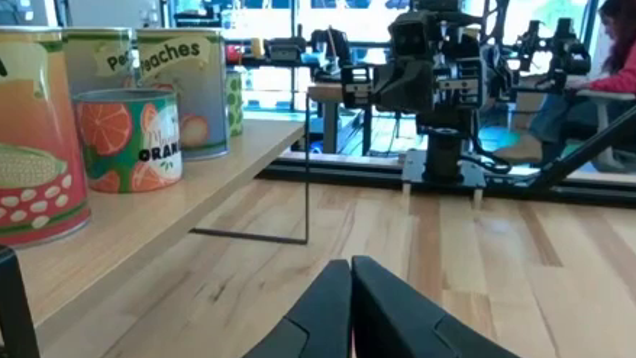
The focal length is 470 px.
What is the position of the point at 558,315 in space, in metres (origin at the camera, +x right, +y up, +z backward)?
(0.221, -0.125, -0.430)

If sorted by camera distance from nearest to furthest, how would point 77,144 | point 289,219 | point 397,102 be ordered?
1. point 77,144
2. point 397,102
3. point 289,219

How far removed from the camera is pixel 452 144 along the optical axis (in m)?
0.72

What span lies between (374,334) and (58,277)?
0.547 ft

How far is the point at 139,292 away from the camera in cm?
45.4

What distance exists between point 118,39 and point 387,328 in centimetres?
37.9

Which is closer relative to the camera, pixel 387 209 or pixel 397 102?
pixel 397 102

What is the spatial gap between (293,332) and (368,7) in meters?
4.14

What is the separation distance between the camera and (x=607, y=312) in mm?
437

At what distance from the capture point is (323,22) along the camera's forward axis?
405.8 centimetres

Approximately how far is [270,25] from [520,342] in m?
4.12

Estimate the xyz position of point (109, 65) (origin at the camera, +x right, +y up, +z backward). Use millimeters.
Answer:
(-171, 92, -381)

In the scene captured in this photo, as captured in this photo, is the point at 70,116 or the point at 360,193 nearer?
the point at 70,116

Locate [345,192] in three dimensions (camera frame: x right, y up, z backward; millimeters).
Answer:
(43, -21, -747)

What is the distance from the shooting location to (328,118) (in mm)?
2127

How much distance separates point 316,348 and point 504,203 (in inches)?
27.77

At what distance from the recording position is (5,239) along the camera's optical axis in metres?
0.21

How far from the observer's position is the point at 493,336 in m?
0.40

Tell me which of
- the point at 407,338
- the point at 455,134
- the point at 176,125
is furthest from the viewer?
the point at 455,134

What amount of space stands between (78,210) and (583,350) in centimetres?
39.1

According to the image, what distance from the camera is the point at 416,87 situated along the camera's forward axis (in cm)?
55.2

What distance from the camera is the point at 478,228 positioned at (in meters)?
0.62

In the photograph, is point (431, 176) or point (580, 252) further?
point (431, 176)
